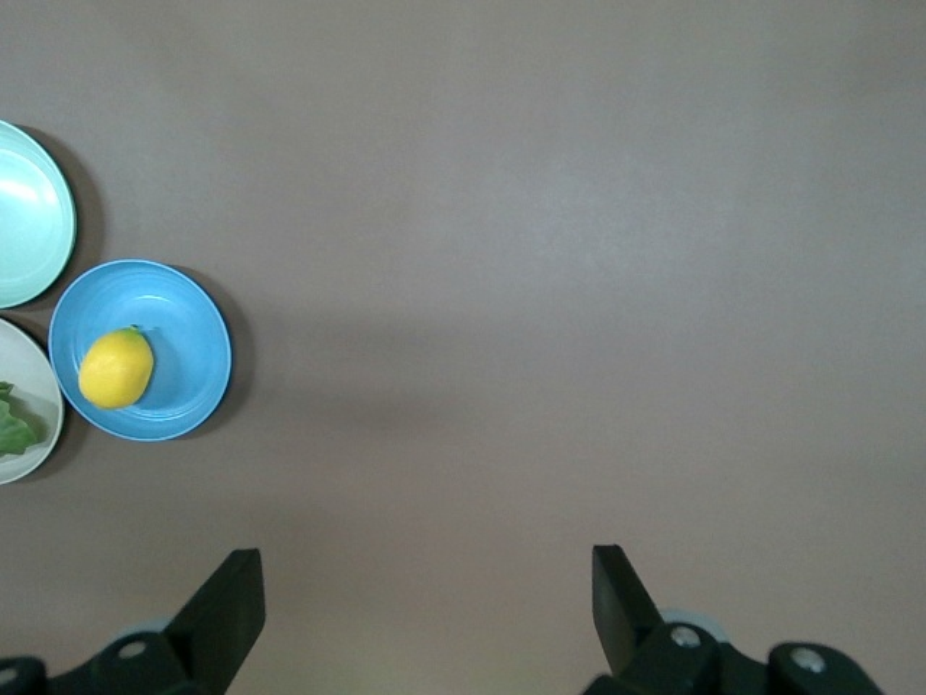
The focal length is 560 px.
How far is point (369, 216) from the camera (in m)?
0.594
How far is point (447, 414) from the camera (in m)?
0.624
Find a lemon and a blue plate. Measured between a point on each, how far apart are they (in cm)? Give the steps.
Lemon: pixel (116, 367), depth ≈ 55.5 cm
Blue plate: pixel (190, 339), depth ≈ 60.6 cm
Difference in the image plane ≈ 5.7 cm
Depth difference = 60.6 - 55.5 = 5.1 cm
Straight-line distance = √(difference in the image plane² + depth difference²) = √(5.7² + 5.1²) = 7.6 cm
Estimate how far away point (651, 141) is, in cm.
57.5
